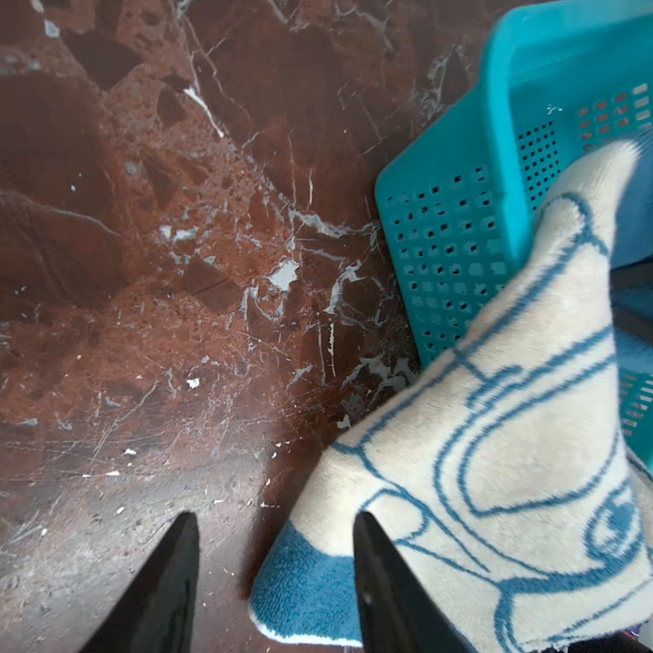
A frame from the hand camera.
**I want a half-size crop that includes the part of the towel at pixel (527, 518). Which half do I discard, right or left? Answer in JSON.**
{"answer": "left"}

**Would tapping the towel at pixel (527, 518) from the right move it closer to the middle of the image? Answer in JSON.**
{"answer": "yes"}

